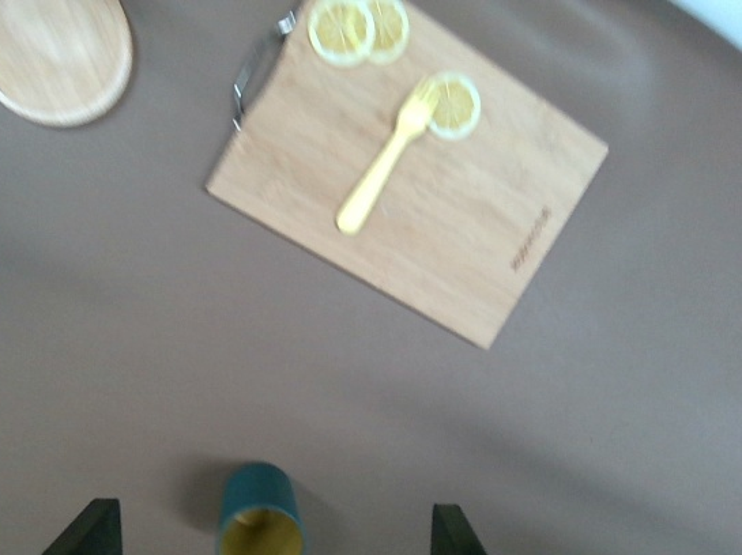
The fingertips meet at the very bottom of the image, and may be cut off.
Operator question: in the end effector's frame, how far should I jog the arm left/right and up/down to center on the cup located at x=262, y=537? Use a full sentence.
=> To line the gripper up with the cup located at x=262, y=537 in its own frame, it should move 3.9 cm left and 17.8 cm down.
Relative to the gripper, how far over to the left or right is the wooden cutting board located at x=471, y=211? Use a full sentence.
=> The side-to-side move that centers the gripper on the wooden cutting board located at x=471, y=211 is 17.1 cm right.
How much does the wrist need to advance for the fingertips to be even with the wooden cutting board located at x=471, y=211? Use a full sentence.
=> The fingertips would come level with the wooden cutting board located at x=471, y=211 after a forward move of 37.7 cm.
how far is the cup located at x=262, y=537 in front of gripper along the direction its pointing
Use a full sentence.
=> The approach depth from the fingertips to the cup located at x=262, y=537 is about 35.5 cm.
